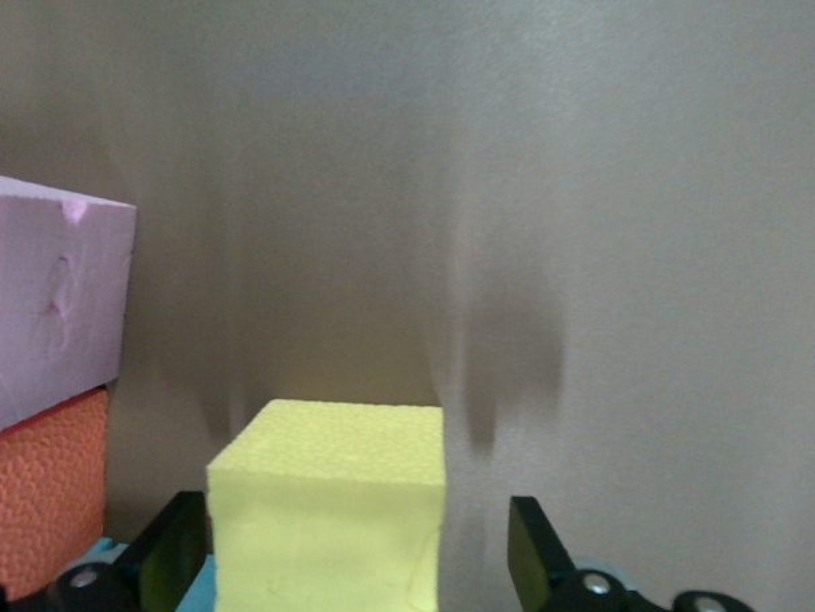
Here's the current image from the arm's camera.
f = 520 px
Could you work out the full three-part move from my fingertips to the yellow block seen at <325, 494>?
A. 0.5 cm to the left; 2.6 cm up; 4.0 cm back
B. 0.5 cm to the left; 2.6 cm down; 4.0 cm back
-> A
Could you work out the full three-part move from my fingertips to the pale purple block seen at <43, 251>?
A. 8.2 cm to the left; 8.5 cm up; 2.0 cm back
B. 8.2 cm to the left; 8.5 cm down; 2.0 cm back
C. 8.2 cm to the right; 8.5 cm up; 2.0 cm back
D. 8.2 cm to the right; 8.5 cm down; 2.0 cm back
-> A
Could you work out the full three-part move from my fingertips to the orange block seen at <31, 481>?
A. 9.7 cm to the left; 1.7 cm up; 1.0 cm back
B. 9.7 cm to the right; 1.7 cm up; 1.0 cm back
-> A
